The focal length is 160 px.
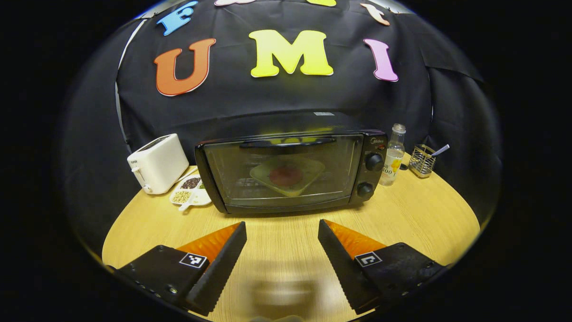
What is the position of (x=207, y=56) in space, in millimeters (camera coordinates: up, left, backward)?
(471, 310, -402)

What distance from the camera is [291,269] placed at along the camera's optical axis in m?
0.180

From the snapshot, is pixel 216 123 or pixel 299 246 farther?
pixel 216 123

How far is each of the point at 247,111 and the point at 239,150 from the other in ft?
1.179

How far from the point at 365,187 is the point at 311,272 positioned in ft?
0.635

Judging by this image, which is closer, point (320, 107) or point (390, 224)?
point (390, 224)

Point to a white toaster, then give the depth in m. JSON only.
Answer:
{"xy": [157, 163], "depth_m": 0.304}

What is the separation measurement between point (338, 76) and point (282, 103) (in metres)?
0.271

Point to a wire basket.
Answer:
(421, 161)

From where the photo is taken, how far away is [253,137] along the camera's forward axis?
20.8 cm

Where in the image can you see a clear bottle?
(393,155)

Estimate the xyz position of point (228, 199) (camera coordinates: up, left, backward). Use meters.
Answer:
(-0.080, 0.105, -0.255)

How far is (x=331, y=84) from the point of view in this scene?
511 millimetres

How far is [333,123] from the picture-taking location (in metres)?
0.260

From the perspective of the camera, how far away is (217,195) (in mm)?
248

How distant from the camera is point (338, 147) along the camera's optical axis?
21.8cm

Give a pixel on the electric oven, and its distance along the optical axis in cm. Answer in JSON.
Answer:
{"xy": [291, 169], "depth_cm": 23.1}

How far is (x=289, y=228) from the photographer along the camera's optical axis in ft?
0.857

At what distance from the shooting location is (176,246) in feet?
0.645

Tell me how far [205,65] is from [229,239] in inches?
25.26

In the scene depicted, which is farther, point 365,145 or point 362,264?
point 365,145
